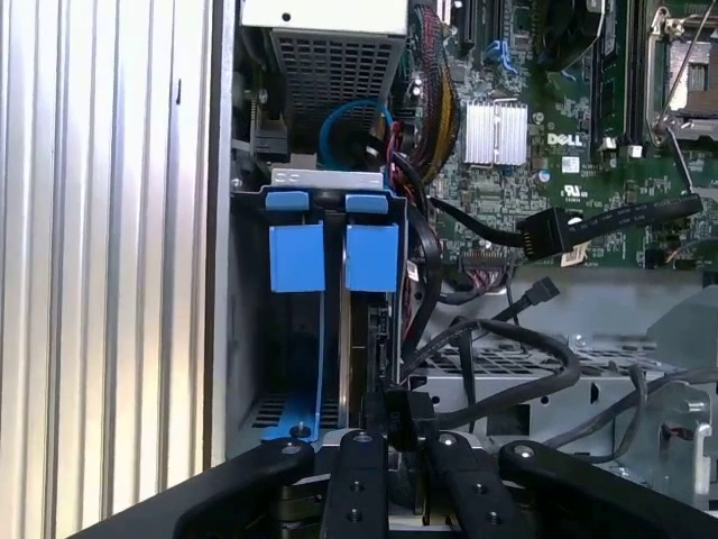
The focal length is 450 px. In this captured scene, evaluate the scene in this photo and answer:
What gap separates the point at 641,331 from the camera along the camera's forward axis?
0.338 meters

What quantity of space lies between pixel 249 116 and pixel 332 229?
0.198 ft

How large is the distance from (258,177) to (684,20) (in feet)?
1.117

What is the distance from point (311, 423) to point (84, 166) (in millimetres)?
250

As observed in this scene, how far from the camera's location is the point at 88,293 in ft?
1.033

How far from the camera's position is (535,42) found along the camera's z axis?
31.5 cm

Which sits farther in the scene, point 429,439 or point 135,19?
point 135,19

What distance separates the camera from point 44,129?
312mm

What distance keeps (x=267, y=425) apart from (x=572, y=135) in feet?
0.931

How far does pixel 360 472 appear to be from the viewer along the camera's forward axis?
0.324 feet

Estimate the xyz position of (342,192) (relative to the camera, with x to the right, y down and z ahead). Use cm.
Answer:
(-0.7, -3.2, 17.6)

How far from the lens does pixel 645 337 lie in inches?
12.87

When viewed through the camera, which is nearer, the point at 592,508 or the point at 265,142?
the point at 592,508

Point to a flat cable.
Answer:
[546, 230]

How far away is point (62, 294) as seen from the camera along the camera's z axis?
313 mm

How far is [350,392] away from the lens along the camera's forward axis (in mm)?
182

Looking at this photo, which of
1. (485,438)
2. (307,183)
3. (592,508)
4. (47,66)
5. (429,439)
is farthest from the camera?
(47,66)

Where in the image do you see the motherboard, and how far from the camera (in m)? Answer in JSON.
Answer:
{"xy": [539, 135], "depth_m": 0.317}

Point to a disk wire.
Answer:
(403,408)

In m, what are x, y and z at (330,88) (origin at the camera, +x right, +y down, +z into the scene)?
(-0.014, -0.090, 0.213)
